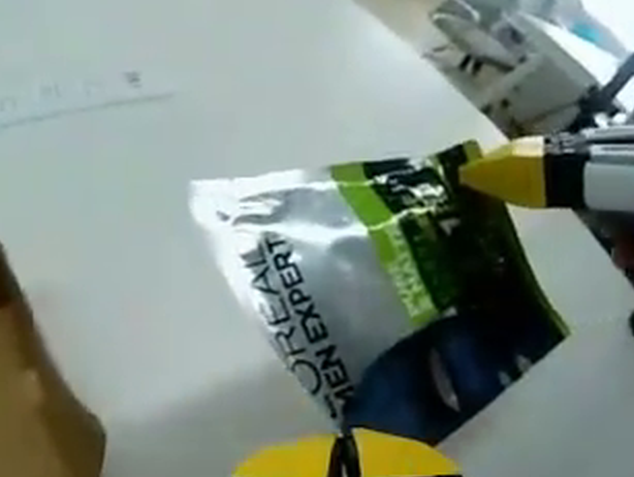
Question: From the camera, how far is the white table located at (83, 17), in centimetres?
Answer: 41 centimetres.

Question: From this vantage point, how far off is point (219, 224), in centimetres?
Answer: 15 centimetres.

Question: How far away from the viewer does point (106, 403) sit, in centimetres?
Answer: 21 centimetres.

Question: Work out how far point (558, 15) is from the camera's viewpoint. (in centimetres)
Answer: 306 centimetres.

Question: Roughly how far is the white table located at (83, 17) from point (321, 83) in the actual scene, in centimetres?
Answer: 30 centimetres.

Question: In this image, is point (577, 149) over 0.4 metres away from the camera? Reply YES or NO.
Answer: NO.

